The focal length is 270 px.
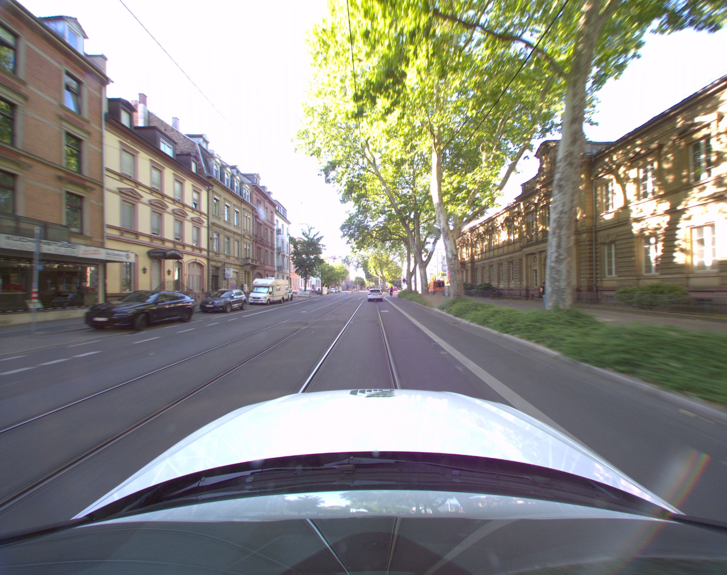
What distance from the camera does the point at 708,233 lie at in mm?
14288

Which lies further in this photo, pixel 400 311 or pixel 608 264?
pixel 608 264

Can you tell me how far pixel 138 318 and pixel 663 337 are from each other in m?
16.3

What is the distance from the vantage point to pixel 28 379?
4.97 metres

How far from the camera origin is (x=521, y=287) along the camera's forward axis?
1137 inches

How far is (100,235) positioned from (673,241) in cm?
3261

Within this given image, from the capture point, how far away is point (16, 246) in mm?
11253

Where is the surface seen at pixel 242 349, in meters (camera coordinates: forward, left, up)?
(6.75, 3.14, -1.57)

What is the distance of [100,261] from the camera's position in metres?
16.7

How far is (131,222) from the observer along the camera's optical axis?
756 inches

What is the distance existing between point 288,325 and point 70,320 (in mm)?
12262

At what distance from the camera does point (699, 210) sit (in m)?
13.2

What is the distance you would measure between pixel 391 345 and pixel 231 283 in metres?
31.3

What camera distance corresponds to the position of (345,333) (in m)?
9.26

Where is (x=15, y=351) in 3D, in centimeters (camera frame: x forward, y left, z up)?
(776, 1009, -186)

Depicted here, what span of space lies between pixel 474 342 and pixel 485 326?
279 centimetres

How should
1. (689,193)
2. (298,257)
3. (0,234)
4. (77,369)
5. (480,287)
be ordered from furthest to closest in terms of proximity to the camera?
(298,257), (480,287), (689,193), (0,234), (77,369)

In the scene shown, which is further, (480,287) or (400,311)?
(480,287)

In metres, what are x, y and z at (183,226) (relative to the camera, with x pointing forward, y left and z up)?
(24.41, 16.58, 5.26)

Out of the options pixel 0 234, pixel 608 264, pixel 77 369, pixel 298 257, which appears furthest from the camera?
pixel 298 257

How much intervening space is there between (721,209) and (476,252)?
94.4ft

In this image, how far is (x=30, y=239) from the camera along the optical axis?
1170 centimetres

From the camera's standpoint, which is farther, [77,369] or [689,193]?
[689,193]
